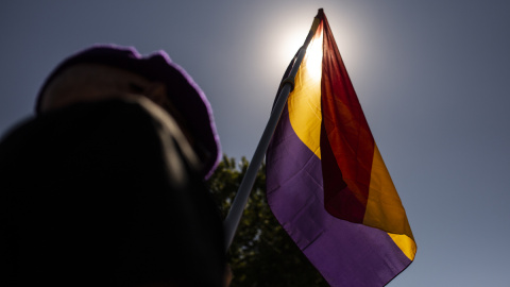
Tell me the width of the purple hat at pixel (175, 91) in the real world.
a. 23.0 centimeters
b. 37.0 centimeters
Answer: a
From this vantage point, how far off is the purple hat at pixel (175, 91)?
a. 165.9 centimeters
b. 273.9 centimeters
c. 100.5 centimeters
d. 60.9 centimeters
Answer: d
